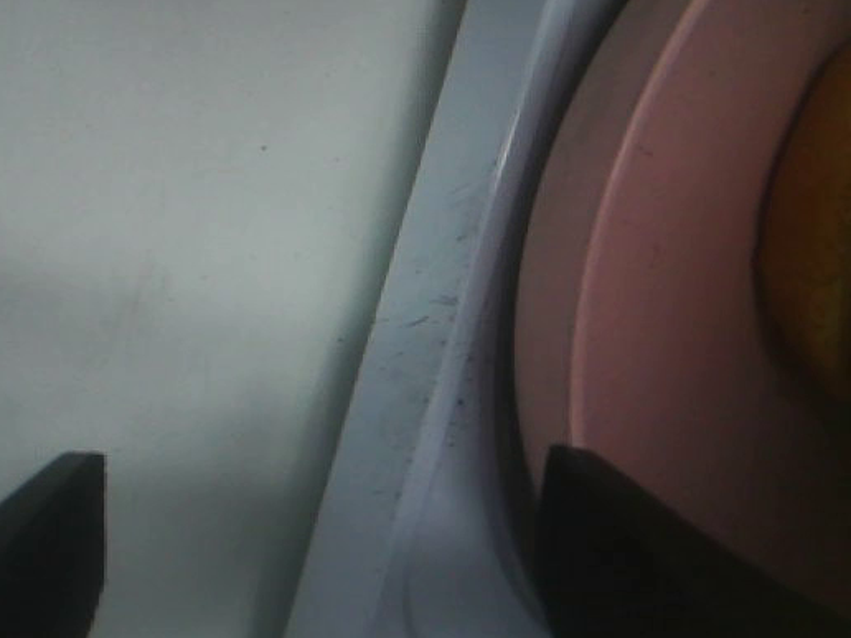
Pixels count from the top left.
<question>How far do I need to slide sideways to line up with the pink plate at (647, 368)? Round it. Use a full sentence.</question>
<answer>Measured left/right from the fingertips, the pink plate sits 3 in right.</answer>
